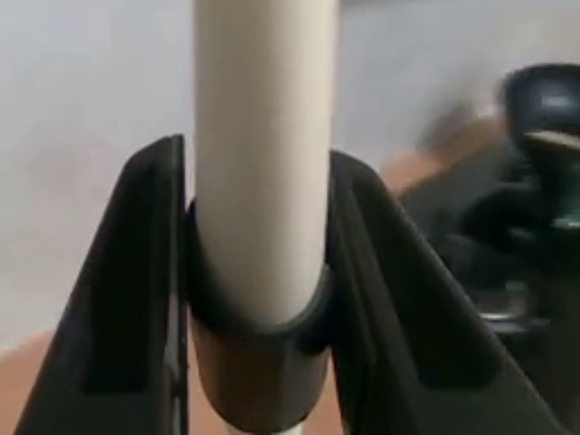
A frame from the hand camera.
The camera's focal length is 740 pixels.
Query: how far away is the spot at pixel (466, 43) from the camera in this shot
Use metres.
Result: 1.23
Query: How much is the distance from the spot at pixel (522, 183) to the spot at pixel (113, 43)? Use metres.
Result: 0.71
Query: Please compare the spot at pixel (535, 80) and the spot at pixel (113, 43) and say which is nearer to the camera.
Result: spot at pixel (113, 43)
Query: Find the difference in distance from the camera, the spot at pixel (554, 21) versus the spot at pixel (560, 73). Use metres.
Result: 0.20
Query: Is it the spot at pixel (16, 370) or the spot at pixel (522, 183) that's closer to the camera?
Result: spot at pixel (16, 370)
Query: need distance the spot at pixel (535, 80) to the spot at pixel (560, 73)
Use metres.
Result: 0.06
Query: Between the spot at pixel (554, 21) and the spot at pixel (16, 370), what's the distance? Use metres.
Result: 1.22
